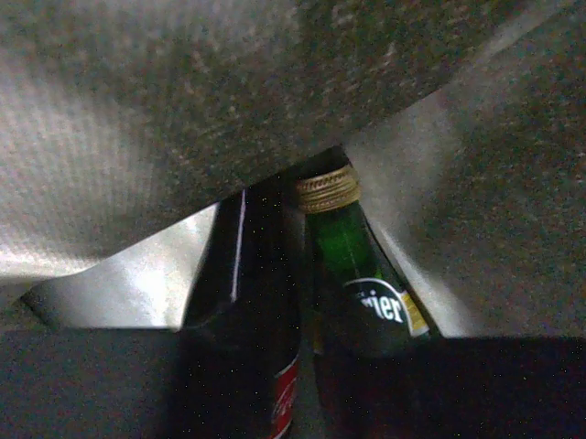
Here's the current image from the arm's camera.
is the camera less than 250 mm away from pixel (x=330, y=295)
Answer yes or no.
yes
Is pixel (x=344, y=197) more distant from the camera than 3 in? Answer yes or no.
yes
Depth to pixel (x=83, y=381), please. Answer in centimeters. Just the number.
3.1
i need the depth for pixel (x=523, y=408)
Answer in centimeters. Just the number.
2.9
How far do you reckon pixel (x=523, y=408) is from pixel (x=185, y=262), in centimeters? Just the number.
16.5
